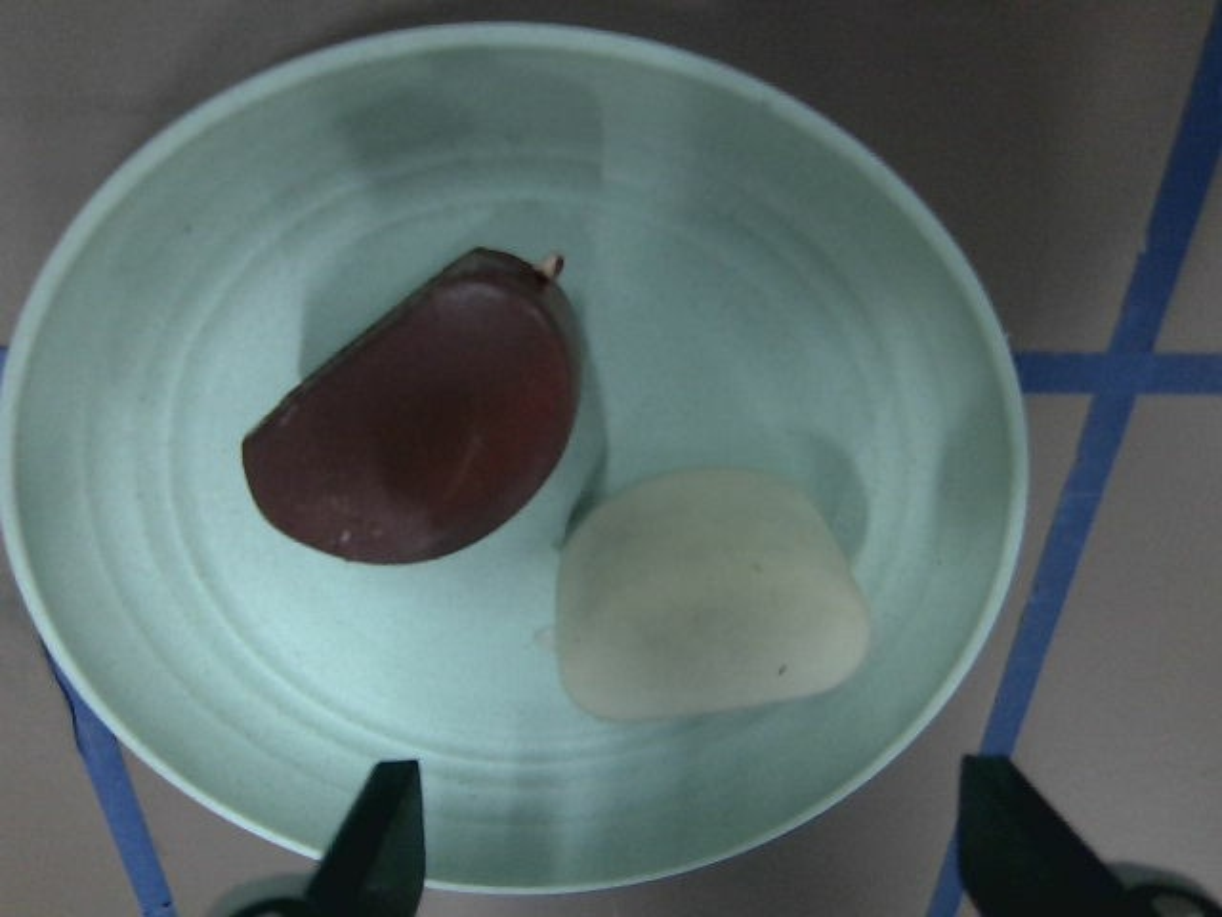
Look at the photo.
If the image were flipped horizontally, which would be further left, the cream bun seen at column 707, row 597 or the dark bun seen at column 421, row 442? the cream bun
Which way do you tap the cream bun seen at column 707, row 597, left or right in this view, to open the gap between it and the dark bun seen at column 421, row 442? right
